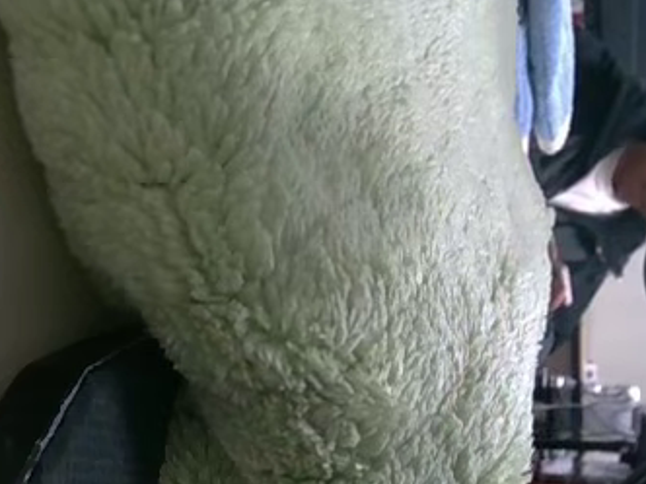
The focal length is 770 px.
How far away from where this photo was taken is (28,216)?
7.8cm

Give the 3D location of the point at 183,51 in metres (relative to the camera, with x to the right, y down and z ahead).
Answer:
(-0.012, -0.016, 0.066)

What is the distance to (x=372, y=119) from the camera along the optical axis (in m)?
0.083

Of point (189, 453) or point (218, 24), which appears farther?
point (189, 453)

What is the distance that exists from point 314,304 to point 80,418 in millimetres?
24

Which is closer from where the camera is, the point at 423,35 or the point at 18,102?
the point at 18,102

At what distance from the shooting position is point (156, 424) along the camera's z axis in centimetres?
8.4

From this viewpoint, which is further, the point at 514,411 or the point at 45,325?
the point at 514,411

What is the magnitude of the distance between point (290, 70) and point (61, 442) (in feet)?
0.127

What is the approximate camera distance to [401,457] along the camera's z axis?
8.5 cm

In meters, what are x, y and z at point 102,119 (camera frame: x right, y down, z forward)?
(-0.019, -0.010, 0.067)

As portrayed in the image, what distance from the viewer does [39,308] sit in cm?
7.7

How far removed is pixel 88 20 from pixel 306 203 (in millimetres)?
25

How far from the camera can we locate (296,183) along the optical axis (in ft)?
0.242

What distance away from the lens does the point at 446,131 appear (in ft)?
0.317

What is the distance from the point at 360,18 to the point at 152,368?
1.70 inches

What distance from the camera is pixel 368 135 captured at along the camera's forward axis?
3.24 inches

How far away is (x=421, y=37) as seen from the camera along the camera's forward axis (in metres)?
0.096

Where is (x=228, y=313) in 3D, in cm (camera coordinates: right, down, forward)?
(-0.9, 0.7, 7.2)

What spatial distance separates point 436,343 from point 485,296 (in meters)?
0.013
